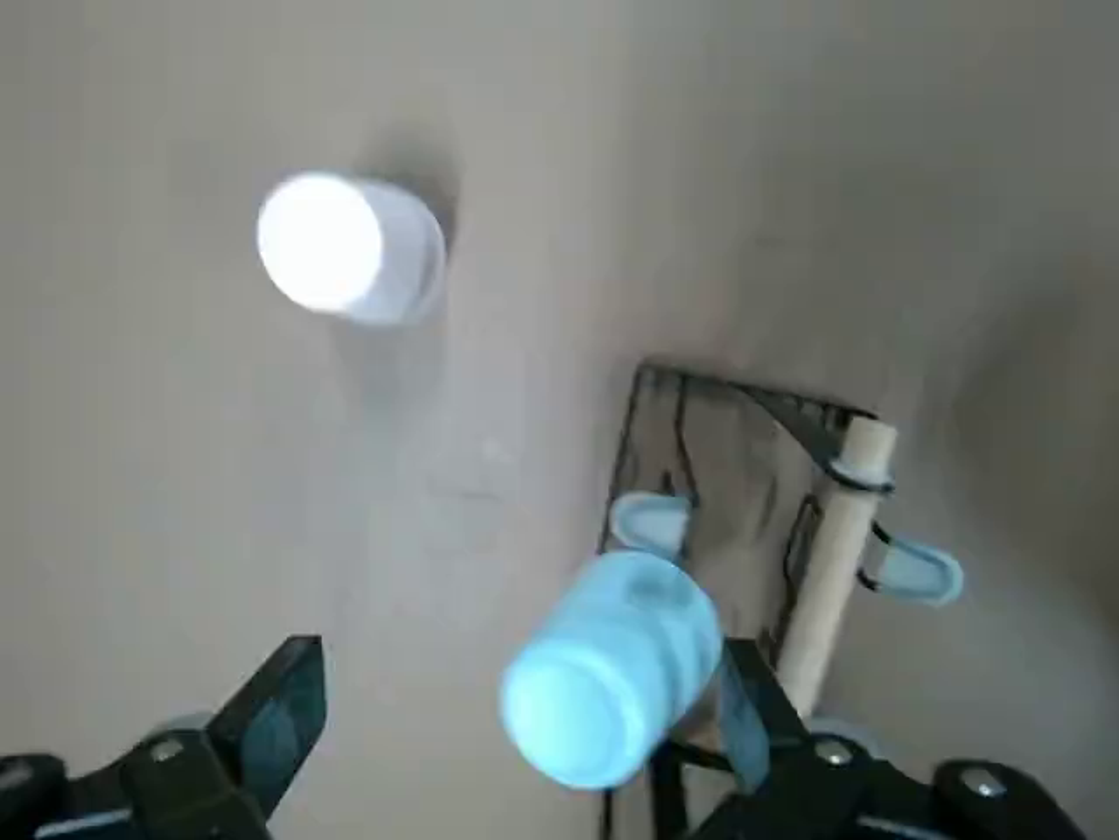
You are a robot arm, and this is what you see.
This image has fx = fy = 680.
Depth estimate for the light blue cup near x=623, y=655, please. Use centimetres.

roughly 18.5 centimetres

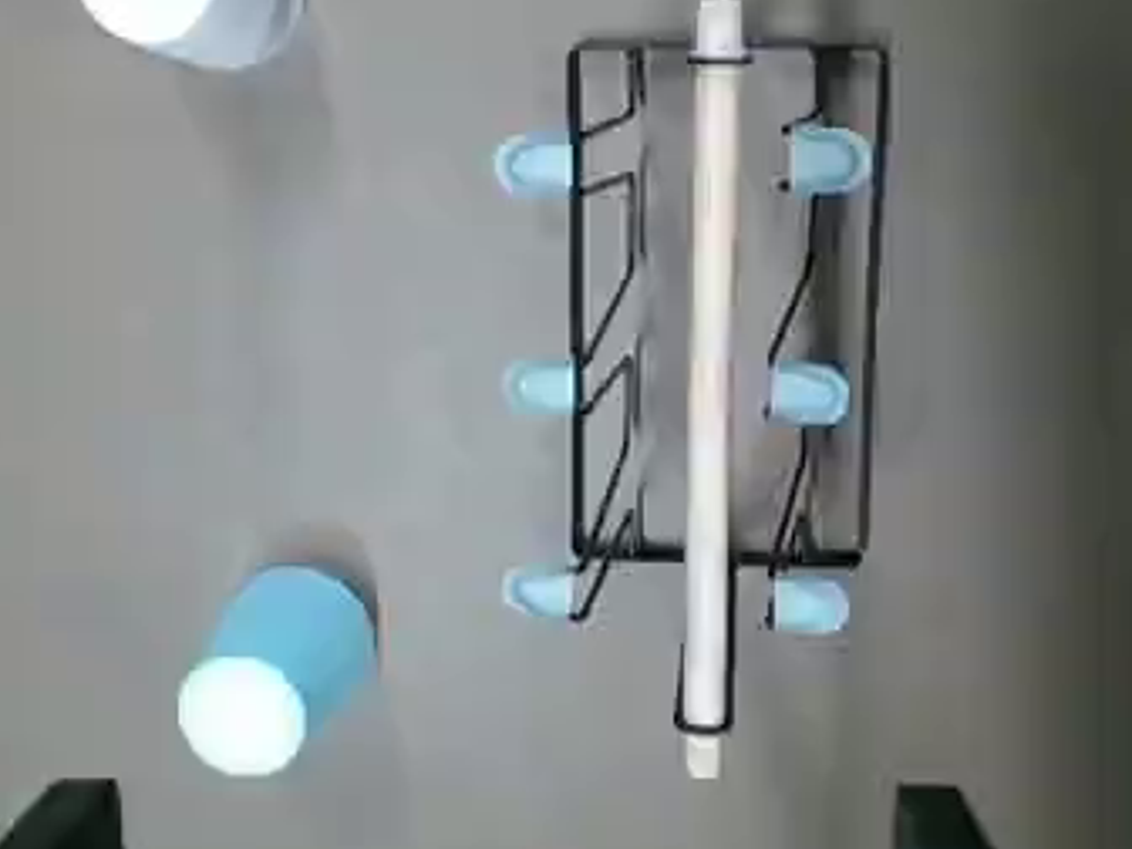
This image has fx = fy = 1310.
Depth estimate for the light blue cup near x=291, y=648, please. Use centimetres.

roughly 56.2 centimetres

